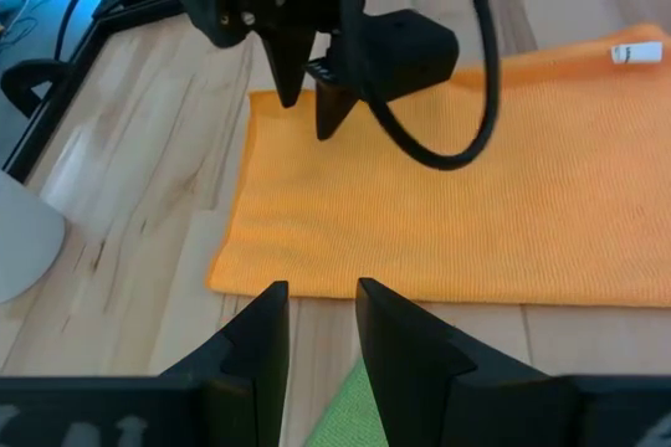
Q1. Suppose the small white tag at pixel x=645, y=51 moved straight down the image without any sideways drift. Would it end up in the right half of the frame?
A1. Yes.

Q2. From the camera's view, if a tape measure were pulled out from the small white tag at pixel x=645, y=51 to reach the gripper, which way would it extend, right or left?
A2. Left.

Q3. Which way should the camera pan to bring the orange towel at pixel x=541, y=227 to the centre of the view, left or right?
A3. Right.

